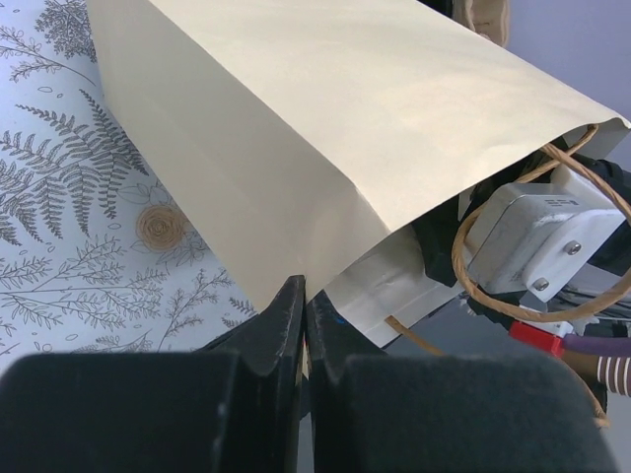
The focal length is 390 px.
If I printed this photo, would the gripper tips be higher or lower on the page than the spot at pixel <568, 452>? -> Higher
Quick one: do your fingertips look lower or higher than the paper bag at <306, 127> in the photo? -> Lower
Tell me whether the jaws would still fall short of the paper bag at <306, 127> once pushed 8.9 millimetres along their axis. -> Yes
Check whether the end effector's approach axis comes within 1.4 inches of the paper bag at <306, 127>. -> No
